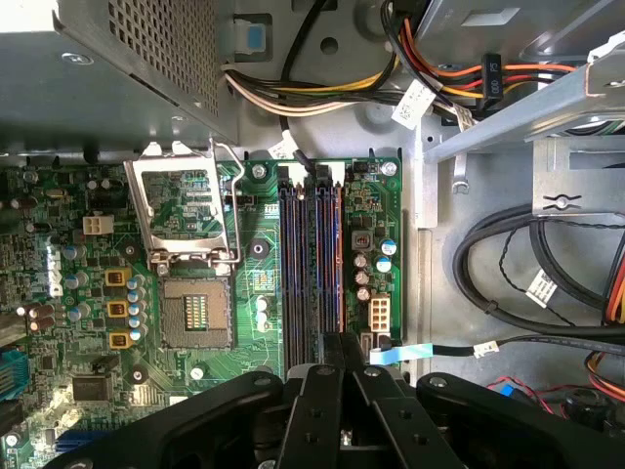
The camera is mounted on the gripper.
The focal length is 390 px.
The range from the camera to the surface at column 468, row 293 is 22 cm.
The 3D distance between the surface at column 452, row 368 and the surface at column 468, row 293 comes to 5 cm.
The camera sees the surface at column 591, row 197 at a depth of 17 cm.
